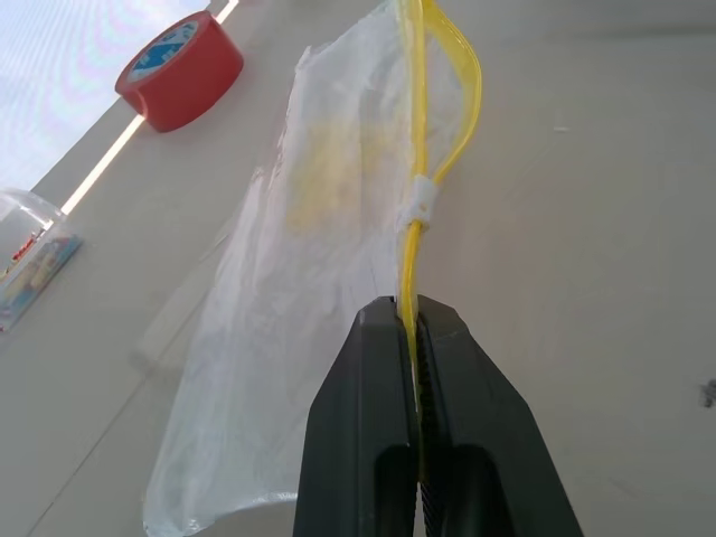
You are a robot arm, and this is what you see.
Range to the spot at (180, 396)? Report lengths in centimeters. I'd estimate 19.4 cm.
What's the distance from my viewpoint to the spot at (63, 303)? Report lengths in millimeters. I'd estimate 300 mm.
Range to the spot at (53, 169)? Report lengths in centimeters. Roughly 49.4 cm.
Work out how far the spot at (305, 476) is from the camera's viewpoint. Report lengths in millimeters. Roughly 60 mm.
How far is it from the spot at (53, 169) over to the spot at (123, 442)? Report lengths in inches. ~16.8 in
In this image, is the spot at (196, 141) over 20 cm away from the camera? yes
